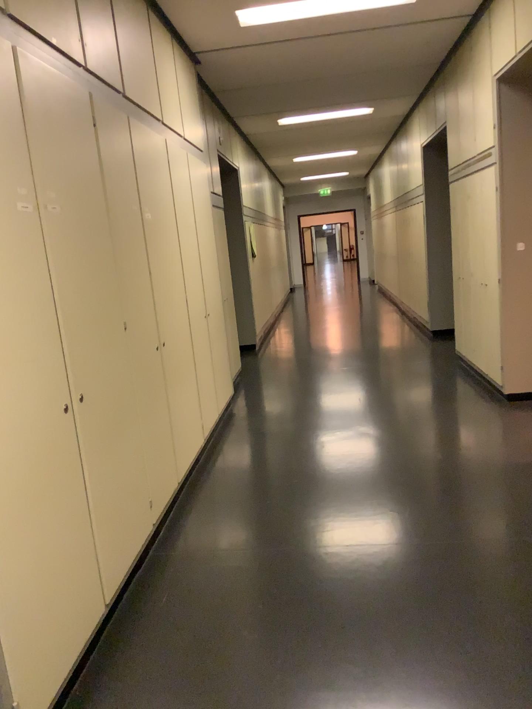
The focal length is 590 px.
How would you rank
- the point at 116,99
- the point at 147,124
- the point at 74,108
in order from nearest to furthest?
1. the point at 74,108
2. the point at 116,99
3. the point at 147,124

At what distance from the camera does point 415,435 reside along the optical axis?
4094 millimetres

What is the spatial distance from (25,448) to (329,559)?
150 cm

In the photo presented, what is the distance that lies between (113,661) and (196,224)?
3.14 meters

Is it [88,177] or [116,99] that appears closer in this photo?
[88,177]

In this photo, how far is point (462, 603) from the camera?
2.24 metres

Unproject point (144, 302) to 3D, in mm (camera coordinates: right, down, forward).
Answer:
(-612, -227, 2973)

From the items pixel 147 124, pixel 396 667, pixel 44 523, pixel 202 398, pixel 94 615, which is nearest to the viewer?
pixel 44 523

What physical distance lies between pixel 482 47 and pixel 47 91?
11.8 ft

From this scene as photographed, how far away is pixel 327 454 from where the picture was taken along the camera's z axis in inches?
154

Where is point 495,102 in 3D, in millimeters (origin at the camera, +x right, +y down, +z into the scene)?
(1654, -1748, 4195)

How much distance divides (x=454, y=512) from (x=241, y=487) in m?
1.24

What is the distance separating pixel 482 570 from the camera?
7.99 ft

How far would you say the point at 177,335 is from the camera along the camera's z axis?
11.6 feet

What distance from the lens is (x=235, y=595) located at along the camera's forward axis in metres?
2.45

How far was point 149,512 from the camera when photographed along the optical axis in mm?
2881

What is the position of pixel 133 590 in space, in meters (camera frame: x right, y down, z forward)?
(-0.57, 1.05, 2.54)

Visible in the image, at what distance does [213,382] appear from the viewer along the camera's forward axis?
473cm

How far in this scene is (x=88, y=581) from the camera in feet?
6.92

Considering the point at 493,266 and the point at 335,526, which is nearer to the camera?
the point at 335,526

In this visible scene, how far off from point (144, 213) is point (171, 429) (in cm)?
121

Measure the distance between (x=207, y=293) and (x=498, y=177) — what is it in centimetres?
233

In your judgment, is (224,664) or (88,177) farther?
(88,177)
